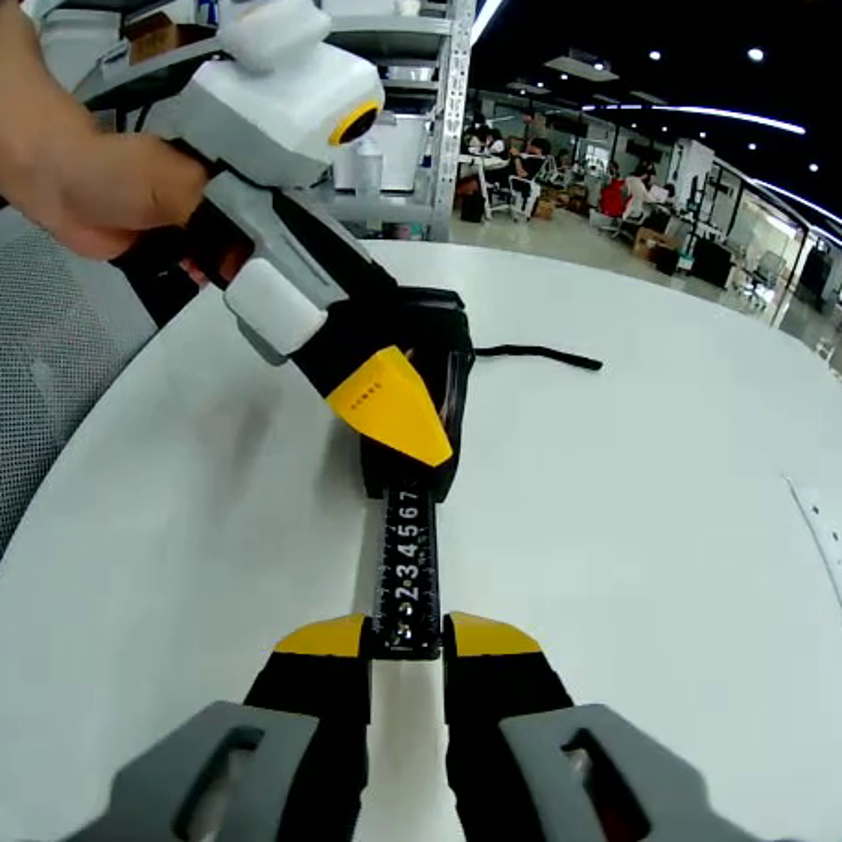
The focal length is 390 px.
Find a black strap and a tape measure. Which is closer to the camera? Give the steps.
Black strap: pixel (586, 363), depth ~ 29.0 cm
Tape measure: pixel (408, 610), depth ~ 11.8 cm
Comparison: 11.8 < 29.0
Closer to the camera: tape measure
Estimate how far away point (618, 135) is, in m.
3.874
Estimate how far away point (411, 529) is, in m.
0.146
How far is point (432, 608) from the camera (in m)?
0.119
